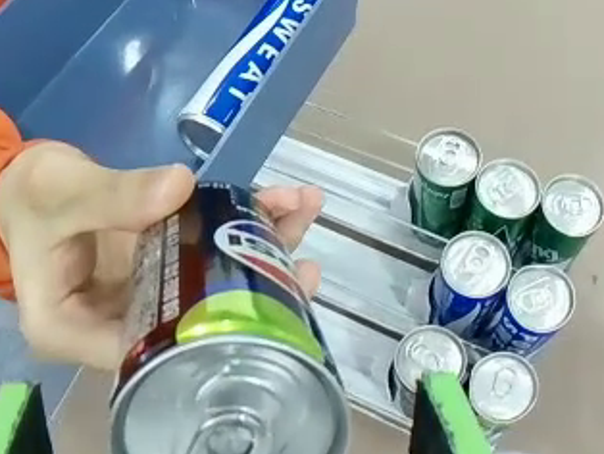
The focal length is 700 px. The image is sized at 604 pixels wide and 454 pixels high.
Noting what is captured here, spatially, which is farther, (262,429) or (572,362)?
(572,362)

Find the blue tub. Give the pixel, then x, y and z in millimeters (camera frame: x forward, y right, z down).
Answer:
[93, 33], at (514, -164, -152)

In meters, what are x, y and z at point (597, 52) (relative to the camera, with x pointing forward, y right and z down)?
(0.735, 0.346, -0.194)

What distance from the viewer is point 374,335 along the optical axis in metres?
0.620

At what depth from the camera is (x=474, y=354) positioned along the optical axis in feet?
1.624

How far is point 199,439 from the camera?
0.172 m

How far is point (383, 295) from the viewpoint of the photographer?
0.636 m

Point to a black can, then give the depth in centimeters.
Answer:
(224, 372), 16.8 centimeters

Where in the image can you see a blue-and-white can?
(252,70)

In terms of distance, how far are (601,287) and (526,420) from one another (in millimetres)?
148

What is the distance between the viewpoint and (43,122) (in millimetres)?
484

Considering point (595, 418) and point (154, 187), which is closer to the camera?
point (154, 187)

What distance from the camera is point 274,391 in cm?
17.0

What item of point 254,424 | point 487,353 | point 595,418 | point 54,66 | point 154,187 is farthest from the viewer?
point 595,418

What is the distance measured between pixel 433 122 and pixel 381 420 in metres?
0.311

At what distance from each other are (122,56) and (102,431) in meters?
0.340

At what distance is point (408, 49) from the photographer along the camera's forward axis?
756 mm

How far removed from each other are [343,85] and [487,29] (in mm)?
186

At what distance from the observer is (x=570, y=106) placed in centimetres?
70.9

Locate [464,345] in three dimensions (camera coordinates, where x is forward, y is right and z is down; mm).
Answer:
(489, 119, 86)
